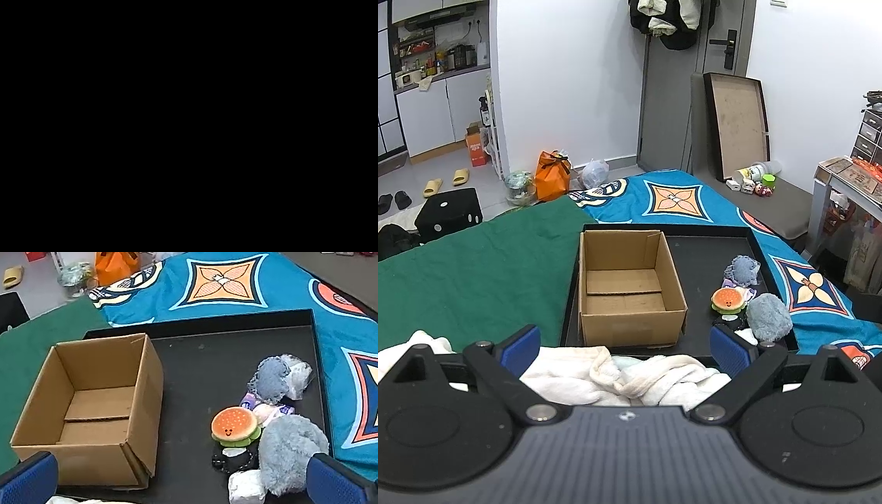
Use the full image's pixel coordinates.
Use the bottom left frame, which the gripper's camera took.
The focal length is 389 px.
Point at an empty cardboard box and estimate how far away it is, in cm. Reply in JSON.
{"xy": [92, 413], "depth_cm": 57.0}
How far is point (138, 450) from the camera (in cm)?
42.6
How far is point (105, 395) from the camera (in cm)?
59.5
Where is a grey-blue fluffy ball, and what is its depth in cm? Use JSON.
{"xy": [289, 450], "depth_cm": 38.4}
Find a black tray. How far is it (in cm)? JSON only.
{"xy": [221, 351], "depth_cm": 62.9}
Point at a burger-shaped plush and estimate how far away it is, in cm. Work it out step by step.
Location: (234, 425)
Edge pixels: (235, 406), (235, 447)
Span in pixels = 447 − 406 = 41 px
True span ≈ 5.1 cm
Distance from the camera = focal length × true span ÷ span in pixels = 389 × 5.1 ÷ 41 = 48.4 cm
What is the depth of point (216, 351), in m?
0.632
